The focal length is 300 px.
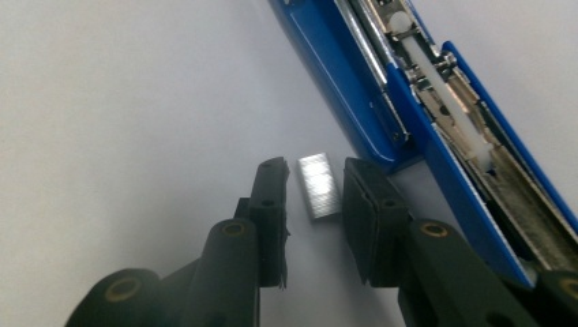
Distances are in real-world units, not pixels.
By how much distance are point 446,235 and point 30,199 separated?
0.153 m

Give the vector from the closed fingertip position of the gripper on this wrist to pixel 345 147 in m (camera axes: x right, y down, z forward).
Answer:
(0.015, -0.013, 0.014)

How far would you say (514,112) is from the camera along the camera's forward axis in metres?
0.130

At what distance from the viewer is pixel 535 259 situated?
8.2 cm

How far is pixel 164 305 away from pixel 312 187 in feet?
0.235

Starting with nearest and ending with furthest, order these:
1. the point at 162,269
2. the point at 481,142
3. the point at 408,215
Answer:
the point at 408,215, the point at 481,142, the point at 162,269

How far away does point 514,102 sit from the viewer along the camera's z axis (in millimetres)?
131

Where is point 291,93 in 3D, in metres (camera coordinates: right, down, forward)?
(0.001, -0.031, 0.133)

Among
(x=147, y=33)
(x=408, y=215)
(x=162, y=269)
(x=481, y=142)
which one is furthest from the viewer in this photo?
(x=147, y=33)

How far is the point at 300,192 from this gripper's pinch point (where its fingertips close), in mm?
12

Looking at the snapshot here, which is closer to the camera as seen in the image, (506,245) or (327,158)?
(506,245)

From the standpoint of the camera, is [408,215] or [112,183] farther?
[112,183]

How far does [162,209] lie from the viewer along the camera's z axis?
121mm

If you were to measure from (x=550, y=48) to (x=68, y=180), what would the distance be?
0.224 m

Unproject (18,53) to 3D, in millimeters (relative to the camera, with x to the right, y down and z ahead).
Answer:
(-128, -52, 139)

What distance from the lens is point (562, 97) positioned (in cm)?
13.2

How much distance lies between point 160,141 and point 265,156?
46 millimetres

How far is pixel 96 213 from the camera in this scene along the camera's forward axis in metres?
0.120

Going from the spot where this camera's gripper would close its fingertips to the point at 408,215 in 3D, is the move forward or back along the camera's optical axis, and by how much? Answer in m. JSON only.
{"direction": "back", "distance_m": 0.043}

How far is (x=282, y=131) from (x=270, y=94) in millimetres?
18

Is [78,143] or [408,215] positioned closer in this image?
[408,215]

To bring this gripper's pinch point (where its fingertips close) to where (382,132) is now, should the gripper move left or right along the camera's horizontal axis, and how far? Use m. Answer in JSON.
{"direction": "right", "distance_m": 0.028}

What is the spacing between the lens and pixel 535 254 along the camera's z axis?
0.082 metres

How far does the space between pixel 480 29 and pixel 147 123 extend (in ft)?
0.530

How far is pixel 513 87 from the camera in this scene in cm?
13.3

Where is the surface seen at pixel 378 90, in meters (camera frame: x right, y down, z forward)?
(0.035, -0.028, 0.114)

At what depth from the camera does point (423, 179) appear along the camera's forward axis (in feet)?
0.402
